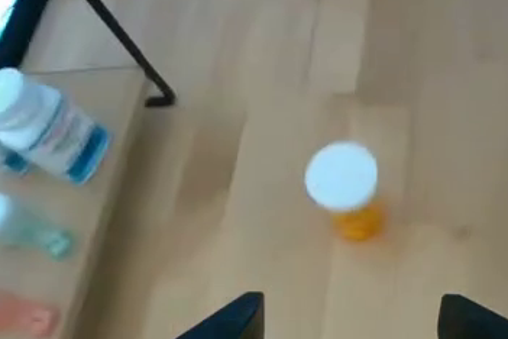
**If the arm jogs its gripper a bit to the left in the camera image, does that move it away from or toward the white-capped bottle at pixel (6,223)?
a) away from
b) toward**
b) toward

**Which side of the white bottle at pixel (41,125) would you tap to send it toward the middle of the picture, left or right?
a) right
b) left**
b) left

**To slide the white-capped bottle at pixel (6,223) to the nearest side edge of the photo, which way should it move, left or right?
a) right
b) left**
b) left

